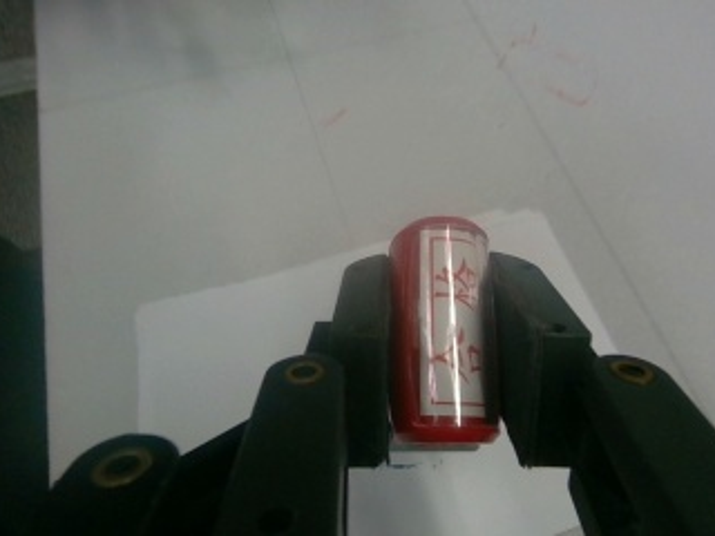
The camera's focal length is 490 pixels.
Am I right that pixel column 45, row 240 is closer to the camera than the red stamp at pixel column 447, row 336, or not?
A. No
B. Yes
A. No
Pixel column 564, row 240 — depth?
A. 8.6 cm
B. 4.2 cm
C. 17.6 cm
C. 17.6 cm
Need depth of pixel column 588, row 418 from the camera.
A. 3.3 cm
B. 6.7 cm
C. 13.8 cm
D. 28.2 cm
B. 6.7 cm
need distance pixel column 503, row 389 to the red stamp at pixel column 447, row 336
1.3 cm
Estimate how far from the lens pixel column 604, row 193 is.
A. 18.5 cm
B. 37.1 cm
A. 18.5 cm
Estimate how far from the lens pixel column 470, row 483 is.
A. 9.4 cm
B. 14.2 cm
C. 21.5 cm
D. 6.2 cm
B. 14.2 cm
